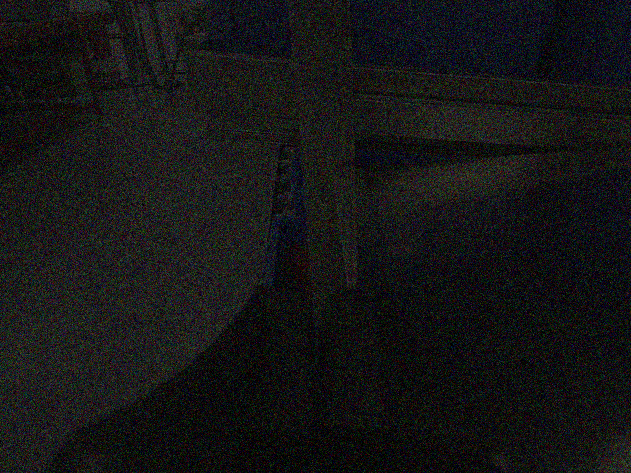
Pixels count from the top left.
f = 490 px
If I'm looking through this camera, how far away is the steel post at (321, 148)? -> 56.2 cm.
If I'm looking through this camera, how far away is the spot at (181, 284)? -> 168.9 cm.
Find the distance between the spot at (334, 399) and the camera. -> 7.9 cm.
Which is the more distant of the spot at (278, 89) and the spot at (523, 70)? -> The spot at (523, 70).
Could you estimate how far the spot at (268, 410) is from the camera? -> 7.7 cm.
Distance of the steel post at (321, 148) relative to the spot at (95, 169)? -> 230.6 cm.
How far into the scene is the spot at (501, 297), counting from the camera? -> 33.1 cm.
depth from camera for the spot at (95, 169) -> 257.2 cm.
